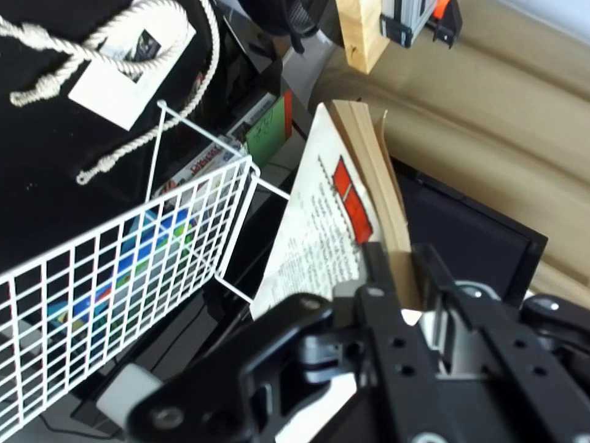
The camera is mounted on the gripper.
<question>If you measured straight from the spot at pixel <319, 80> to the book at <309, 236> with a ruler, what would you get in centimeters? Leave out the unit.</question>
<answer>163</answer>
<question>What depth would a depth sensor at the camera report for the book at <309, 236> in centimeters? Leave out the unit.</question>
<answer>23</answer>
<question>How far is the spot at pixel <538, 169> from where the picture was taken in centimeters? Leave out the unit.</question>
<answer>156</answer>
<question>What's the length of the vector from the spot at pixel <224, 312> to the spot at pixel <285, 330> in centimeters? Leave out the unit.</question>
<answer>110</answer>
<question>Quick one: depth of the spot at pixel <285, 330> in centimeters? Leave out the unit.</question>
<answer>11</answer>
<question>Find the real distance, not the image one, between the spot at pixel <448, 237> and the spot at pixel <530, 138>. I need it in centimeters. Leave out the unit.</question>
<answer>55</answer>
